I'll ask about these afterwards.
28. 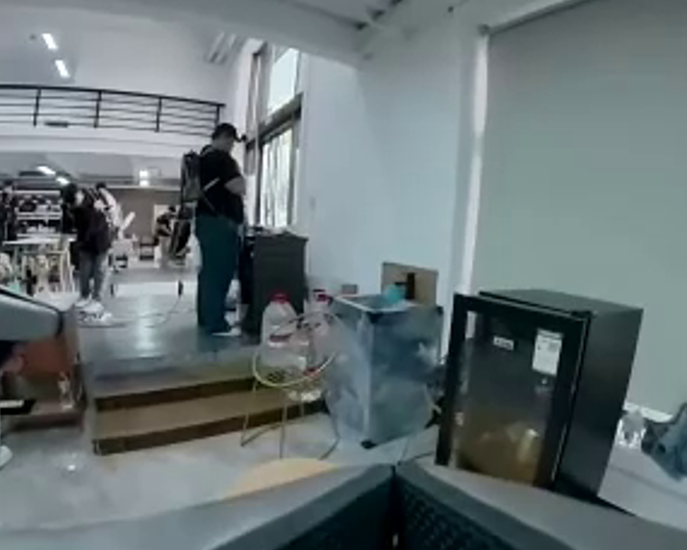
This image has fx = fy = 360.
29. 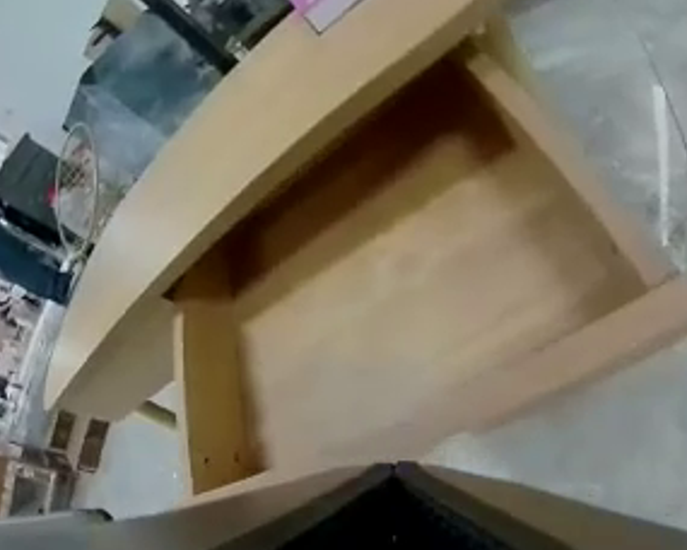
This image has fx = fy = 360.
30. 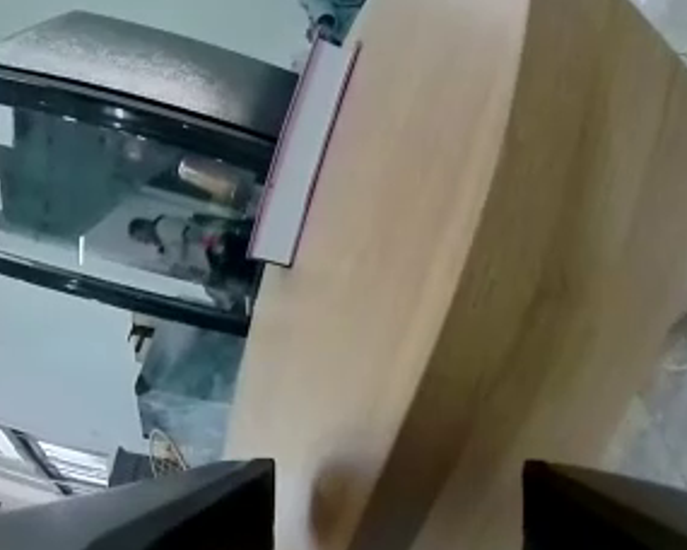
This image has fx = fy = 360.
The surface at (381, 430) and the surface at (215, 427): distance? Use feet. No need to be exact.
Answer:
~6 feet.
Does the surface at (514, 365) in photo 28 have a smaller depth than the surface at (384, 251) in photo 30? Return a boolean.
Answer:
False
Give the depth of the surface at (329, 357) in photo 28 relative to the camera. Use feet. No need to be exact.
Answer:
~7 feet.
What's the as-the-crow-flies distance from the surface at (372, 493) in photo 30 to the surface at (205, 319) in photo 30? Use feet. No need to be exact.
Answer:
~2 feet.
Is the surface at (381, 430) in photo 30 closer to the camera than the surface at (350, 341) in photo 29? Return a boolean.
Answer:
True
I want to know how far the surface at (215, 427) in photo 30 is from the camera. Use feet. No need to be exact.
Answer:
~5 feet.
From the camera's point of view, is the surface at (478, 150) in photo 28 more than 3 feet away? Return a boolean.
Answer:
True
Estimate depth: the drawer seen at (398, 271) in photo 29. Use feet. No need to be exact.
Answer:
~1 foot.
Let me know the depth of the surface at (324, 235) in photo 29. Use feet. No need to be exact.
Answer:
~1 foot.
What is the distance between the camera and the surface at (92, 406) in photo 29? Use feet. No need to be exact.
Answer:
~2 feet.
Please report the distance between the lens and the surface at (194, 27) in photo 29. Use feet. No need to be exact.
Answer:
~2 feet.
